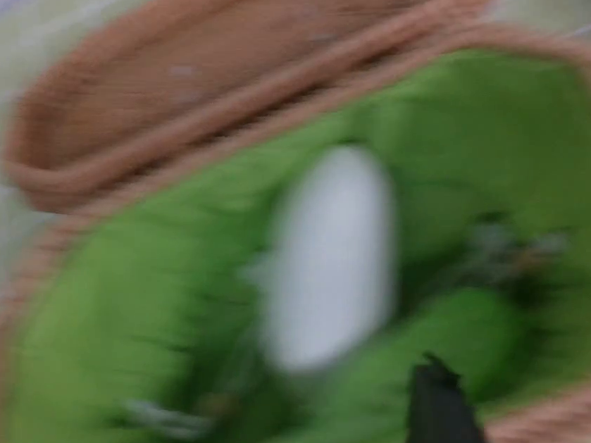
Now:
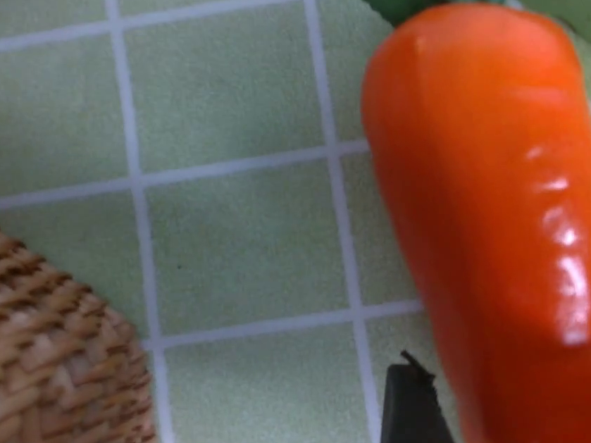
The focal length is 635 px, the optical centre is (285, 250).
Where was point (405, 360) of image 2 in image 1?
on the gripper
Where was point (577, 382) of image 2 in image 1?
out of view
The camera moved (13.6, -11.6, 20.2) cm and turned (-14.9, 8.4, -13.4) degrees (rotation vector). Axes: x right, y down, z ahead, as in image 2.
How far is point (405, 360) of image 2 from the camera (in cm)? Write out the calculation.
Match in image 1: it moves with the camera, so can't triangulate
Depth by eye ≈ 14.6 cm
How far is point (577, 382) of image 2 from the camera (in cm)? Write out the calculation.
Match in image 1: out of view, so can't triangulate
Depth by eye ≈ 11.0 cm
